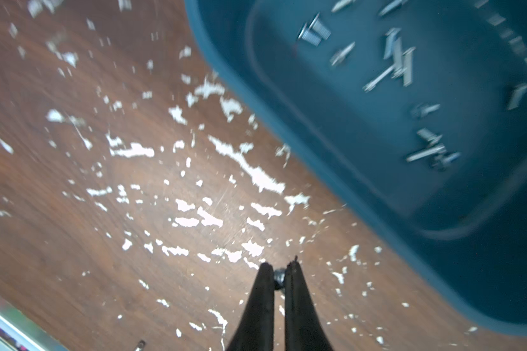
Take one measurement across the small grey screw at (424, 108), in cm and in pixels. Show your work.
Physical size ≈ 1.8 cm
Edge pixels: (411, 115), (434, 104)
Size in the image = √((434 − 411)² + (115 − 104)²) = 25 px
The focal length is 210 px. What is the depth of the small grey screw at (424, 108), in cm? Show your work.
Distance = focal length × physical size / size in the image = 210 × 1.8 / 25 = 15.1 cm
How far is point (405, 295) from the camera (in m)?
0.171
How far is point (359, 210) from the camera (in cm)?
9.8
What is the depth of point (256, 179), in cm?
16.6
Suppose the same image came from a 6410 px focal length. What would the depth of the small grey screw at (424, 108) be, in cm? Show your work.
Distance = focal length × physical size / size in the image = 6410 × 1.8 / 25 = 461.5 cm
